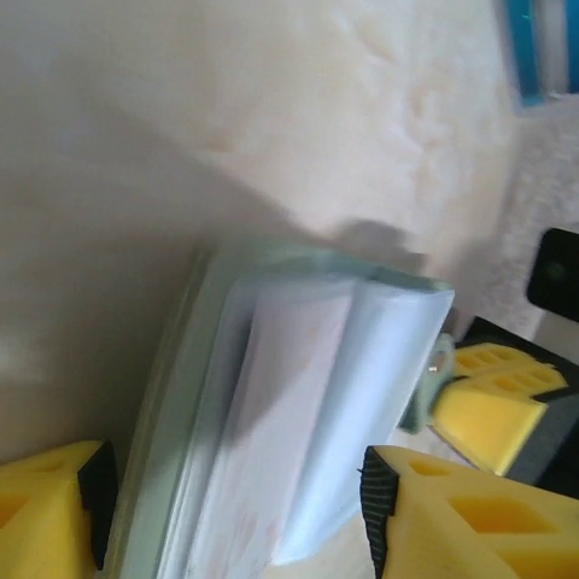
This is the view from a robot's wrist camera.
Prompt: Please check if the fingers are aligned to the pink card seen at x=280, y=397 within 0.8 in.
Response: yes

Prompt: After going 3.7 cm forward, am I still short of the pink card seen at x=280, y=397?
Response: no

